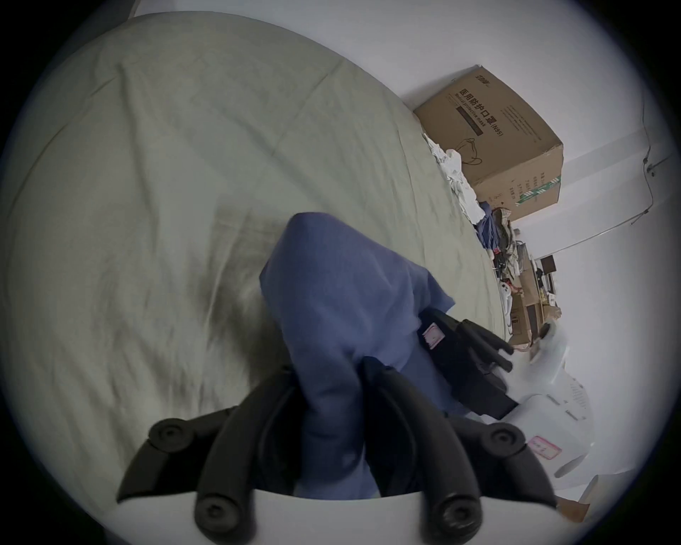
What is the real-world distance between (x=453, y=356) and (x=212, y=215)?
21.5 cm

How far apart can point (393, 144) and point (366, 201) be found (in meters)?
0.231

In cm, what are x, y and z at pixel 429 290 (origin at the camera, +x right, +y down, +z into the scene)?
(8.7, 1.6, 18.5)

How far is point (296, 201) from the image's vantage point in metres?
0.158

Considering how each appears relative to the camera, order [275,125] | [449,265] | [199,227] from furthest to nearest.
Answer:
[449,265], [275,125], [199,227]

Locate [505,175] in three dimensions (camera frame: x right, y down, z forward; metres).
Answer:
(0.600, -0.357, 0.514)

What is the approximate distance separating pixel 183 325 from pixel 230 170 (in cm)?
11.5

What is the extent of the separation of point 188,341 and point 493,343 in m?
0.235

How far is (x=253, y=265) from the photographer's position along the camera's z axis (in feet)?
0.400

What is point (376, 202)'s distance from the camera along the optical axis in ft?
0.755

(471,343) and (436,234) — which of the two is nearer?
(471,343)

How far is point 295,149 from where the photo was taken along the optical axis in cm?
17.4

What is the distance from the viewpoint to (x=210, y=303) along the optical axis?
0.100 m

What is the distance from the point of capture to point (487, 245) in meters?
0.687

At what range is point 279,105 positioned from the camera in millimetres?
179

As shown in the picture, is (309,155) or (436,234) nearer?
(309,155)

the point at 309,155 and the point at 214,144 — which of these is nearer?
the point at 214,144

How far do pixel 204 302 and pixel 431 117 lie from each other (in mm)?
1145

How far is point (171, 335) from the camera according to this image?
0.080m

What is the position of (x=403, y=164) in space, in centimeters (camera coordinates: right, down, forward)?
(11.9, -20.7, 33.6)

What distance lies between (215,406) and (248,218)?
12.1 cm

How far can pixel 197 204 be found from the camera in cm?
10.6

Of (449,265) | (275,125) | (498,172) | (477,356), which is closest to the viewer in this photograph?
(477,356)
